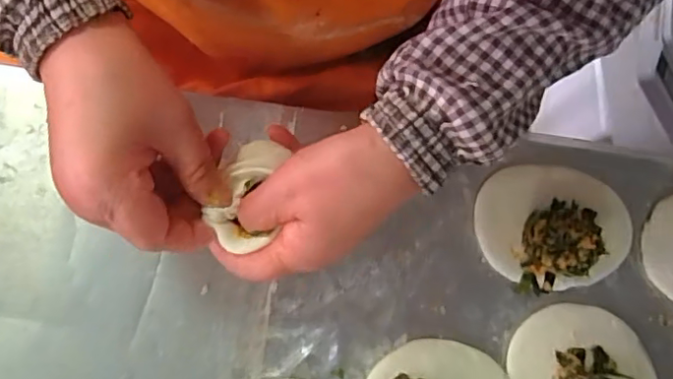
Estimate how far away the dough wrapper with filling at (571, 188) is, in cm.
36.3
